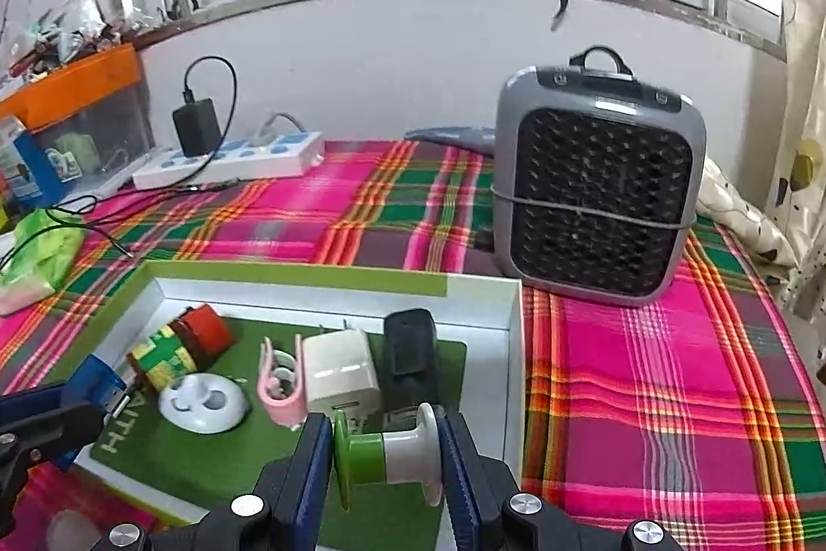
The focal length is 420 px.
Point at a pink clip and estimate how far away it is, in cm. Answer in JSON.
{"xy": [288, 409], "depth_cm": 18.1}
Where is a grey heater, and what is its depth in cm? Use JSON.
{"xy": [598, 156], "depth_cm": 17.1}
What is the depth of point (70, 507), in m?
0.157
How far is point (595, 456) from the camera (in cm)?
16.1
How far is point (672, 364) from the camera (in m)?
0.191
